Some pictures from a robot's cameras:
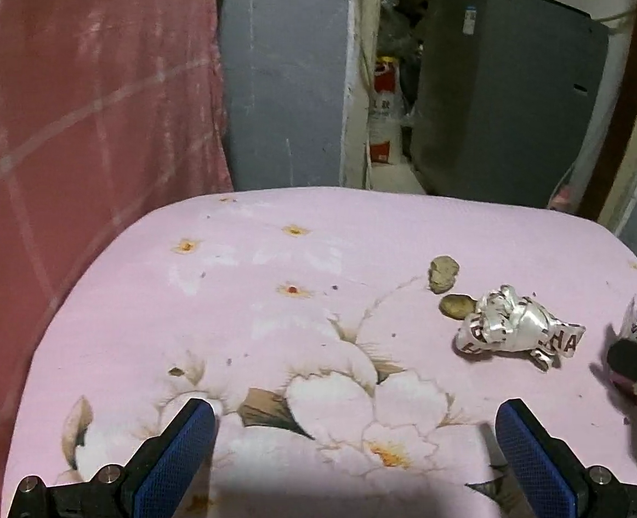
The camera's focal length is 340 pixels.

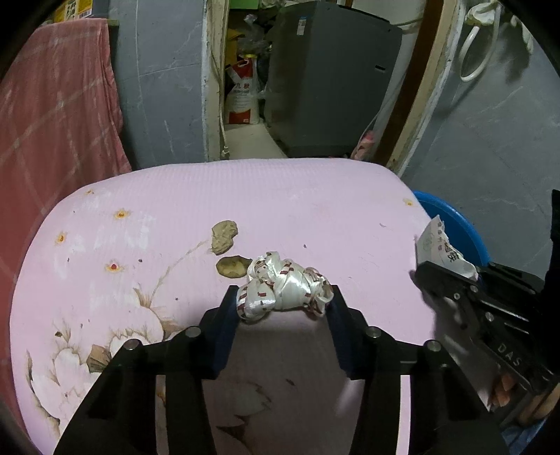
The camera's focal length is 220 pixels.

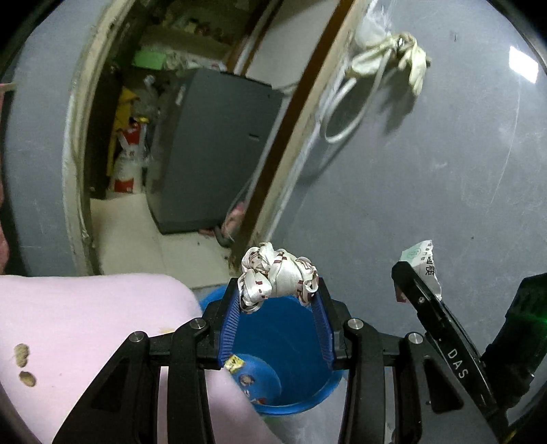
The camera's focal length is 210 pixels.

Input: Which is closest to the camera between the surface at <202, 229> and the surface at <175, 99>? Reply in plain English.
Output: The surface at <175, 99> is nearer.
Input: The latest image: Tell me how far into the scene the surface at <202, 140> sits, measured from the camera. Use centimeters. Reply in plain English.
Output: About 83.5 cm from the camera.
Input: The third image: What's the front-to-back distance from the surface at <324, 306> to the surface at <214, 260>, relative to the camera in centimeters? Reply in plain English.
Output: It's 95.1 cm farther away.
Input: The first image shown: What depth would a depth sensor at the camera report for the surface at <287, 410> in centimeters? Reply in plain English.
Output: Approximately 12.4 cm.
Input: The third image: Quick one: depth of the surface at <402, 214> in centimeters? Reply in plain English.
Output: About 56.2 cm.
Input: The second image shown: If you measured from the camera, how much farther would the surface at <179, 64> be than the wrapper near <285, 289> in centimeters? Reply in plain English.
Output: 22.6 cm, approximately.
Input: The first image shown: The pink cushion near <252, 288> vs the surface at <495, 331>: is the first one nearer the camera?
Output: No.
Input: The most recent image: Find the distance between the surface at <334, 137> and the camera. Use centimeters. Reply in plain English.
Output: Around 64.5 cm.
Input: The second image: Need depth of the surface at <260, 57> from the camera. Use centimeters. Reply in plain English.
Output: About 104.3 cm.
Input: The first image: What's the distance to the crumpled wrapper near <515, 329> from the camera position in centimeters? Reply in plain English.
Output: The depth is 13.2 cm.
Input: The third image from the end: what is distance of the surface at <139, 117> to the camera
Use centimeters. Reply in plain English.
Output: 26.5 cm or so.
